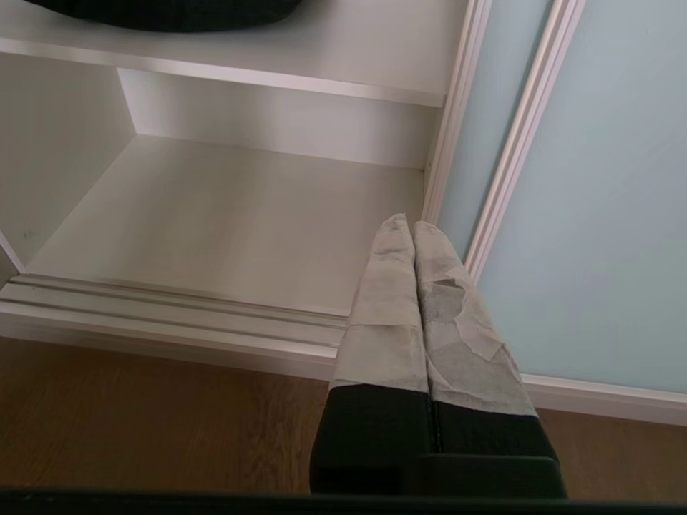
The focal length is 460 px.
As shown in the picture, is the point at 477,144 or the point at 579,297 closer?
the point at 477,144

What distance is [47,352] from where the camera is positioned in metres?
0.813

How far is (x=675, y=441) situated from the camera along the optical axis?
2.566 ft

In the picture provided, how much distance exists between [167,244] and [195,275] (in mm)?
98

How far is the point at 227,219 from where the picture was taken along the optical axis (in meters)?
0.958

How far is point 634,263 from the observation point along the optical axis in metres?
0.552

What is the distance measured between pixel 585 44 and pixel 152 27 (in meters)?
0.470

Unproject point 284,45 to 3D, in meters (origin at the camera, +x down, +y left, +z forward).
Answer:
(-0.255, 0.070, 0.559)

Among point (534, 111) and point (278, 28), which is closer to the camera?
point (534, 111)

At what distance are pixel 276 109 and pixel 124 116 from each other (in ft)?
1.133

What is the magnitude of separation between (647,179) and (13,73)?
93.2 cm

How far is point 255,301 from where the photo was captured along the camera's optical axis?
0.836m

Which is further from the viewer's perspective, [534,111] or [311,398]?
[311,398]

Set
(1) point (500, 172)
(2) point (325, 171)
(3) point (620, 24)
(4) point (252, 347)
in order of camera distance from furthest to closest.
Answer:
(2) point (325, 171) > (4) point (252, 347) > (1) point (500, 172) > (3) point (620, 24)

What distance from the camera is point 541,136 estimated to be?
0.446 meters

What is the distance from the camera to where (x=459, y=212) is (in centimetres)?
52.9

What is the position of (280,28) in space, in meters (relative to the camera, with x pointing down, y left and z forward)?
(-0.291, 0.080, 0.590)

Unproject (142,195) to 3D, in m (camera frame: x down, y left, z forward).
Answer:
(-0.129, 0.421, 0.988)

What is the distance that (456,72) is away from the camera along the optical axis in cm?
41.4

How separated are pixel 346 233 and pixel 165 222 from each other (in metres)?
0.363

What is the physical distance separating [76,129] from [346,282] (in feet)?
1.992

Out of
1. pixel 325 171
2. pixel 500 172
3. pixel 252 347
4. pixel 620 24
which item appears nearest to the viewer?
pixel 620 24

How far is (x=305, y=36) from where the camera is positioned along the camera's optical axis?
1.900ft
